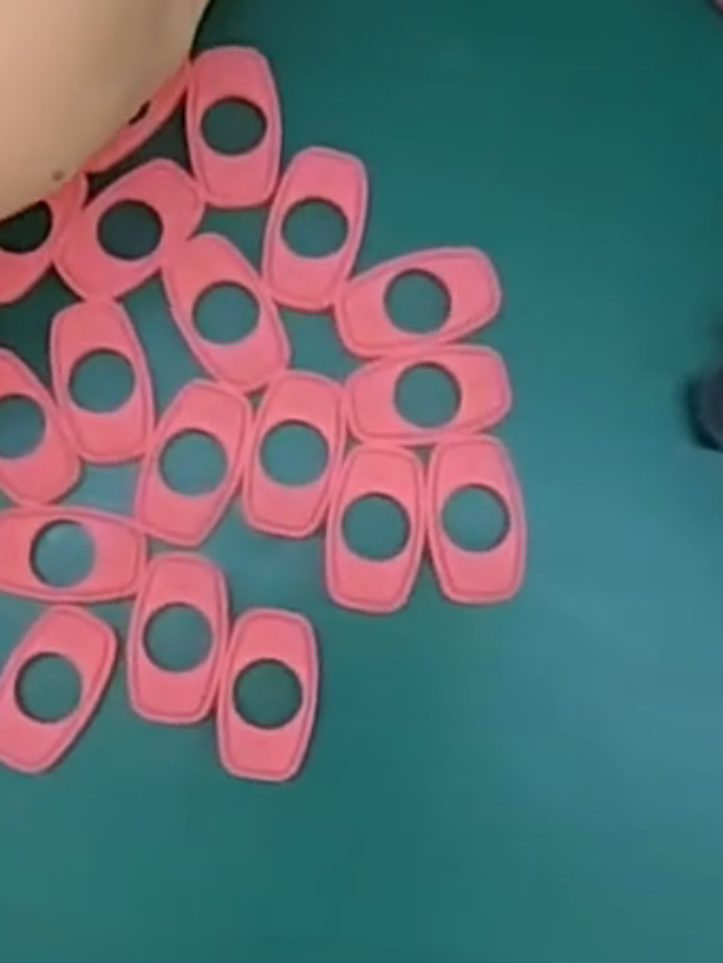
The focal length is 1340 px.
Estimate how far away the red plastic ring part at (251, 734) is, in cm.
25.6
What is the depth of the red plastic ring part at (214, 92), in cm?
26.8
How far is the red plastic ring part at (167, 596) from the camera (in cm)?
25.8
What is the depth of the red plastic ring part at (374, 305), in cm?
26.4
